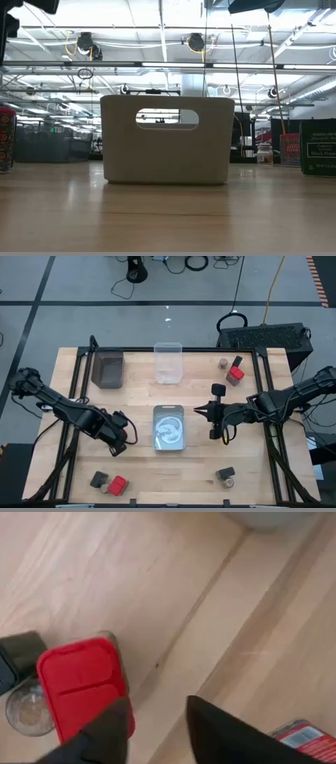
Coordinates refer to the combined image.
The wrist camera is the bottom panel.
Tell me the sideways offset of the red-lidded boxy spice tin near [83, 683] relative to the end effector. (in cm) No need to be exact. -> Left: 4 centimetres
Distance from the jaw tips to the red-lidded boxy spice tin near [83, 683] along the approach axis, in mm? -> 43 millimetres
